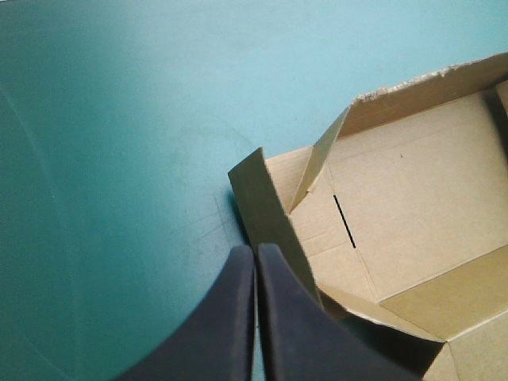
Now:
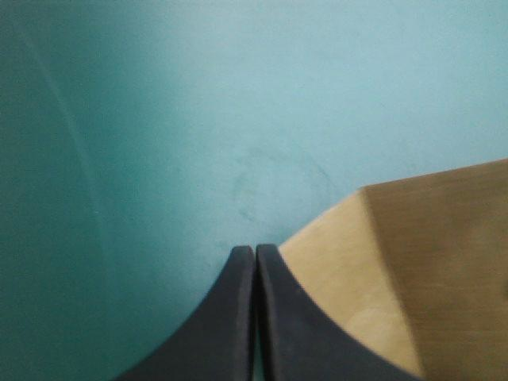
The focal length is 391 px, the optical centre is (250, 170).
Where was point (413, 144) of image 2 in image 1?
[320, 105]
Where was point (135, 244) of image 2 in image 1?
[92, 218]
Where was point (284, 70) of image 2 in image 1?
[204, 60]
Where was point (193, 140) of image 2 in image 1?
[132, 129]
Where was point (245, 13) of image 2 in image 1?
[165, 19]
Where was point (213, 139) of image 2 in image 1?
[148, 125]
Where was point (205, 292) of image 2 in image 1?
[154, 246]
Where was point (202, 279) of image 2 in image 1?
[151, 237]
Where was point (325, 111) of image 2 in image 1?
[242, 89]
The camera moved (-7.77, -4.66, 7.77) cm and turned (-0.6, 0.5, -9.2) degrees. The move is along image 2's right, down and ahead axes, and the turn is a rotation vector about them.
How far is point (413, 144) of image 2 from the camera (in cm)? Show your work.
Same point in image 1: (320, 105)
Lens distortion: small
Corrected for the turn = (320, 105) rotated by (0.6, -0.5, 9.2) degrees = (326, 113)
Disparity in x = 326 − 413 = -87 px
Pixels from centre = 326 − 250 = 76 px
Depth = (focal length × move right − pixels from centre × move ahead) ÷ disparity = (391 × (-7.77) − 76 × 7.77) ÷ (-87) = (-3038.07 − 590.52) ÷ (-87) = -3628.59 ÷ (-87) = 41.7 cm
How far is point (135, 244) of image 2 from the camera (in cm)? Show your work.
Same point in image 1: (92, 218)
Lens distortion: small
Corrected for the turn = (92, 218) rotated by (0.6, -0.5, 9.2) degrees = (83, 188)
Disparity in y = 188 − 244 = -56 px
Pixels from centre = 188 − 170 = 18 px
Depth = (focal length × move down − pixels from centre × move ahead) ÷ disparity = (391 × (-4.66) − 18 × 7.77) ÷ (-56) = (-1822.06 − 139.86) ÷ (-56) = -1961.92 ÷ (-56) = 35.0 cm
